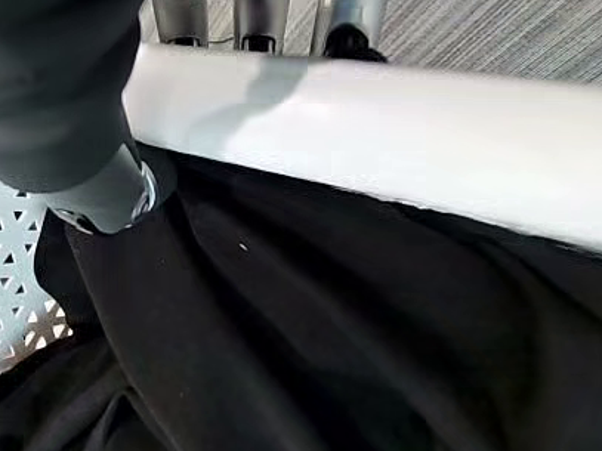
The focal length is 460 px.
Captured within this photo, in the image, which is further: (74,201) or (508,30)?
(508,30)

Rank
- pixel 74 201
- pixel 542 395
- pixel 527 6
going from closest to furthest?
1. pixel 74 201
2. pixel 542 395
3. pixel 527 6

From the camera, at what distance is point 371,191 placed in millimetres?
96

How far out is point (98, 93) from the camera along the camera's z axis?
60mm

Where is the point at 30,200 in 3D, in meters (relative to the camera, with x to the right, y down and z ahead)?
(-0.098, -0.009, 0.155)

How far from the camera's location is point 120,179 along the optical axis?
0.268 feet

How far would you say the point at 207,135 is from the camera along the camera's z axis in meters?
0.098

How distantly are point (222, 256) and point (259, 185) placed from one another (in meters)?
0.020

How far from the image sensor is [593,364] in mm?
100

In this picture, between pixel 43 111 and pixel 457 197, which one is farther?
pixel 457 197

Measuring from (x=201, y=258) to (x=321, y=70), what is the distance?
5.4 centimetres

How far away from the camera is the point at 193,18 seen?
0.437 feet

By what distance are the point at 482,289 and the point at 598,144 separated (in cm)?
3.8

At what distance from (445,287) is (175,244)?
6.2 cm

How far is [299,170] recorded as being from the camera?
0.318 ft

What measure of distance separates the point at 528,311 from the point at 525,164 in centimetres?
3.6

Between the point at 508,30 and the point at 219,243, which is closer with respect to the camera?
the point at 219,243

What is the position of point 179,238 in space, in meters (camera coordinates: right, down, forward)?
(-0.030, 0.003, 0.114)

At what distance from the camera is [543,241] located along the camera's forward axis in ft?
0.339

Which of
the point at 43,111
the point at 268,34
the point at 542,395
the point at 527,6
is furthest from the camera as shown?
the point at 527,6

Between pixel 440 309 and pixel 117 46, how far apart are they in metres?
0.084

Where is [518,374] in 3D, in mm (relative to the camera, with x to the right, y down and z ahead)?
(41, 29, 102)

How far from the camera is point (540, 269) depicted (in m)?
0.105
